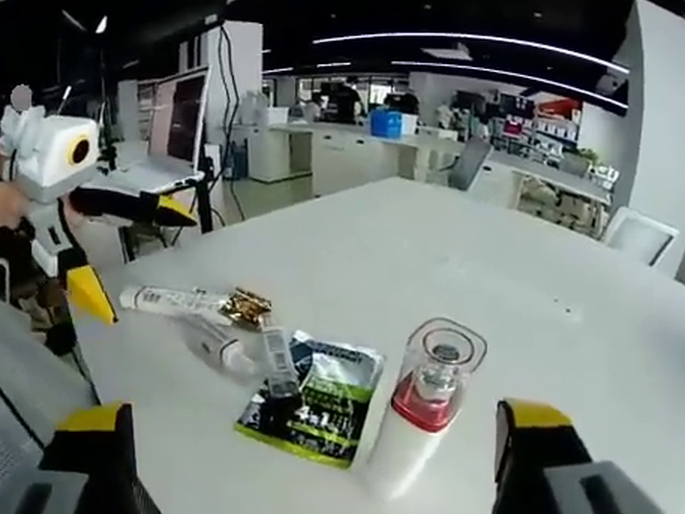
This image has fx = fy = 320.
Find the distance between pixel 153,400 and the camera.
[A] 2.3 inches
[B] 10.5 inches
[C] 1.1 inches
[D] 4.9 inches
B
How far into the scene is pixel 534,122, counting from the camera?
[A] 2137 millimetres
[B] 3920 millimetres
B
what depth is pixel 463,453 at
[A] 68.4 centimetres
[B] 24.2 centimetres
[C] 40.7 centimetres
B
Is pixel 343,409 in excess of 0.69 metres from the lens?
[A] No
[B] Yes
A
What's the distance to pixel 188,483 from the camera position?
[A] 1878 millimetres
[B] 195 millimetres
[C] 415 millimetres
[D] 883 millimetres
B
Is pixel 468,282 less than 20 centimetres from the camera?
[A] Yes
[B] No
B
